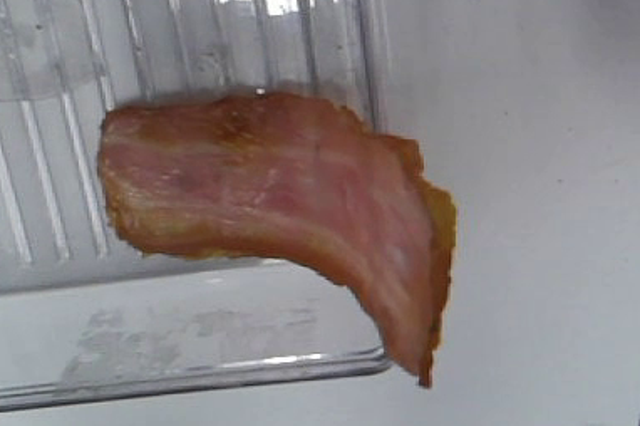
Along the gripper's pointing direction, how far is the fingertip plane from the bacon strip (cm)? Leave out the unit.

9.9

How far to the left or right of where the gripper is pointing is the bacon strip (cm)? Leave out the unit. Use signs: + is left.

0.6

